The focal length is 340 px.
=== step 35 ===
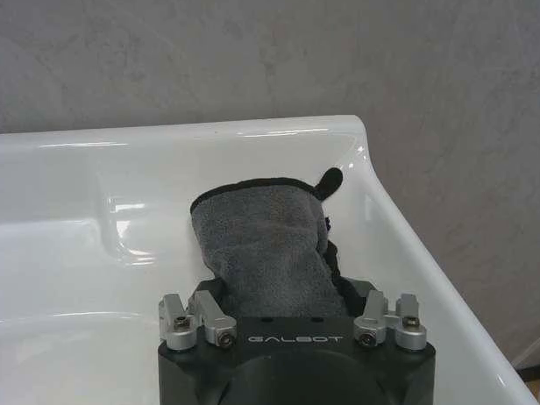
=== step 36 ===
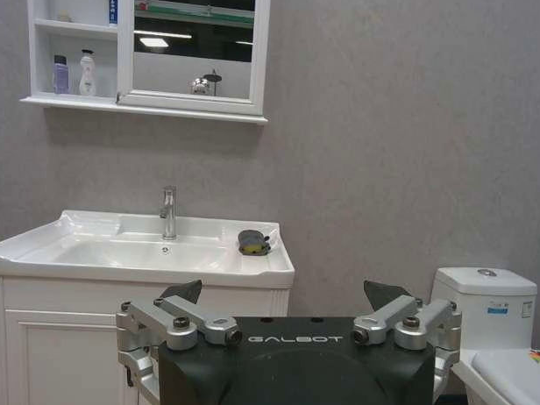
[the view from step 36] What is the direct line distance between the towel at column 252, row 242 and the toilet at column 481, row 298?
Roughly 892 millimetres.
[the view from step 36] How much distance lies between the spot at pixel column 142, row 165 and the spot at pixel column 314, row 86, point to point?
Looks like 698 millimetres.
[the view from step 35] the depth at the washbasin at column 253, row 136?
The camera is 276 millimetres from the washbasin at column 253, row 136.
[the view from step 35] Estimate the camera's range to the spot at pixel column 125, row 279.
Approximately 242 millimetres.
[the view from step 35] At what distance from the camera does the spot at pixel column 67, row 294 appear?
The depth is 233 millimetres.
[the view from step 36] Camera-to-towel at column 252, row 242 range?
The towel at column 252, row 242 sits about 1142 millimetres away.
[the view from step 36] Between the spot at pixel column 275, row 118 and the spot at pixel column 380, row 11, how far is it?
Somewhere around 541 millimetres.
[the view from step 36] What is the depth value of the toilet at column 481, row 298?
Roughly 1272 millimetres.
